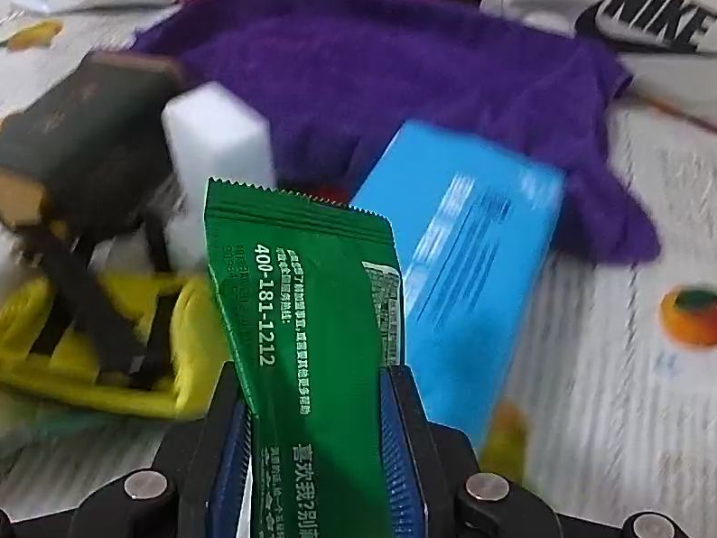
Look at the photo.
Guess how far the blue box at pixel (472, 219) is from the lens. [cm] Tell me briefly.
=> 22.5 centimeters or so.
